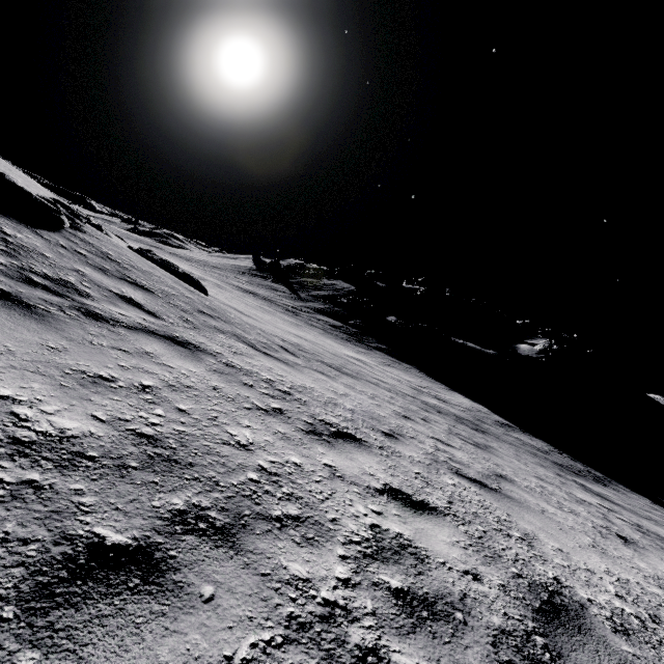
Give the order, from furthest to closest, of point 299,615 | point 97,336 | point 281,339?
point 281,339
point 97,336
point 299,615

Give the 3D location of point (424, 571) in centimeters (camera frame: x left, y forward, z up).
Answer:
(-54, 195, -140)

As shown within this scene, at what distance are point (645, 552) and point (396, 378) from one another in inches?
560

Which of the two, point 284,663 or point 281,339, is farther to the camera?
point 281,339

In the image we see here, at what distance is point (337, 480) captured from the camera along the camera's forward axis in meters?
2.54

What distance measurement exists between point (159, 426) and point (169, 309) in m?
3.74

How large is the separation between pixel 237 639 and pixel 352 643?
468 millimetres

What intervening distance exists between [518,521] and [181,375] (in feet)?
13.1

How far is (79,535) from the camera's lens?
3.75 feet

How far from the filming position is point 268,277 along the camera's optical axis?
162ft

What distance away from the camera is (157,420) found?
81.0 inches

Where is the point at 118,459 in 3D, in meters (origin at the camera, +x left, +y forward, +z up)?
(1.01, 1.57, -0.60)

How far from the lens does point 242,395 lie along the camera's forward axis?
10.7ft

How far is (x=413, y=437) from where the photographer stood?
5.64 meters

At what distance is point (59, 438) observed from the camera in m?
1.51

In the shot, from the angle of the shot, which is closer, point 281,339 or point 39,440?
point 39,440

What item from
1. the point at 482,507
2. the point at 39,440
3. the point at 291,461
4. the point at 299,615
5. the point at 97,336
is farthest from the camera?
the point at 482,507

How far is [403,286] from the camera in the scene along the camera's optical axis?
2217 inches

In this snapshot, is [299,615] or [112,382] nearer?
[299,615]

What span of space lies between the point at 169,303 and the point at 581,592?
20.2 ft

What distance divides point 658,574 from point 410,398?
8152mm

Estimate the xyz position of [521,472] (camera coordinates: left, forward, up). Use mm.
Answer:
(-4387, 7691, -3257)

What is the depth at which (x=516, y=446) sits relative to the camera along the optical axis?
44.7ft
